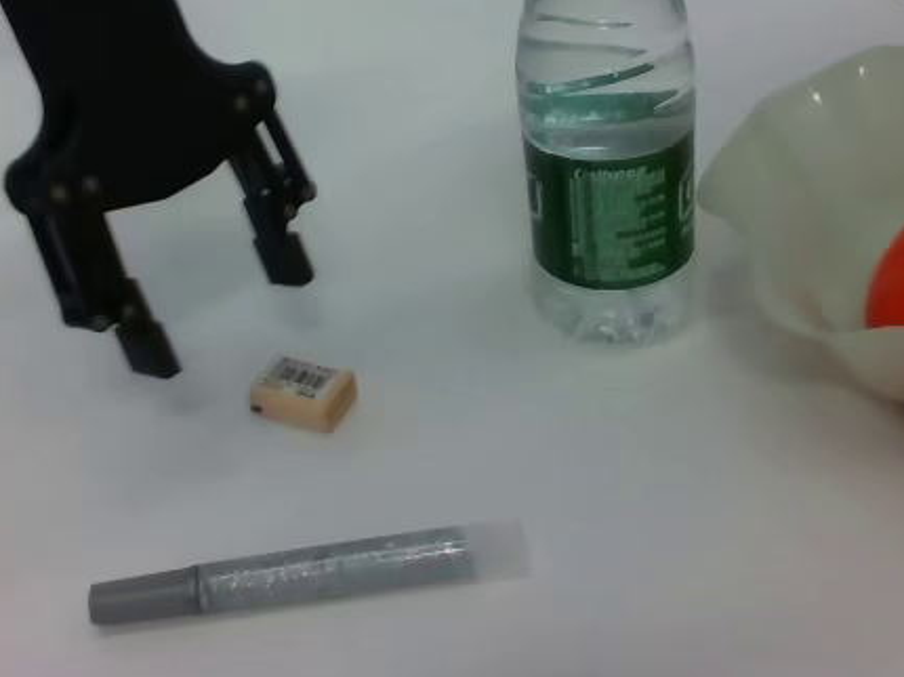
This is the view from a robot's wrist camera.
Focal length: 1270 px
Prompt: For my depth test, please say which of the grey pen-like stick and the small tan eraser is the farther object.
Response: The small tan eraser.

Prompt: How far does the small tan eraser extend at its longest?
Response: ~1.4 inches.

